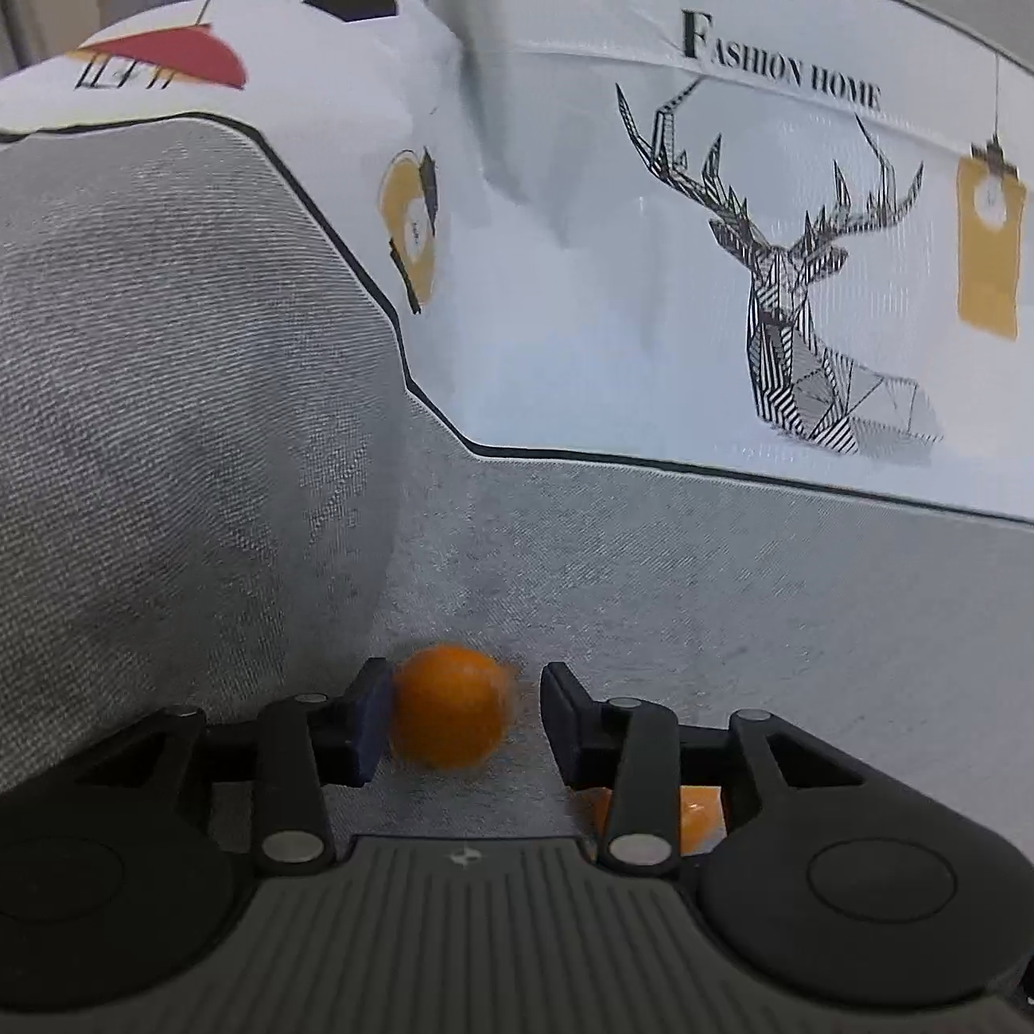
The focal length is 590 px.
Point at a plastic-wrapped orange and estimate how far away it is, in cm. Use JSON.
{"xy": [454, 697], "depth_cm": 15.1}
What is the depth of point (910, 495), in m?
0.232
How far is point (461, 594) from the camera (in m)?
0.212
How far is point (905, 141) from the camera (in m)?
0.213
